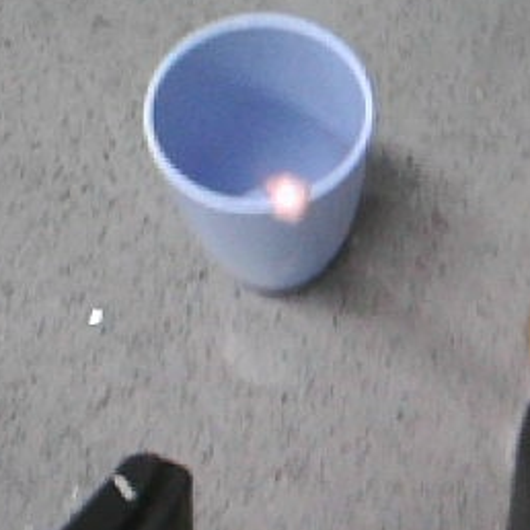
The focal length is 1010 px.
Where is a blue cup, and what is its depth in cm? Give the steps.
Position in the image: (261, 97)
Opposite edges: (211, 25), (334, 255)
Apparent size = √((334 − 211)² + (255 − 25)²) = 261 px
Actual size ≈ 10.1 cm
Depth = focal length × actual size ÷ apparent size = 1010 × 10.1 ÷ 261 = 39.1 cm
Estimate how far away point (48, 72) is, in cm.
47.6
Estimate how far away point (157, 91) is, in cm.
34.4
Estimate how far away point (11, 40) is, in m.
0.48
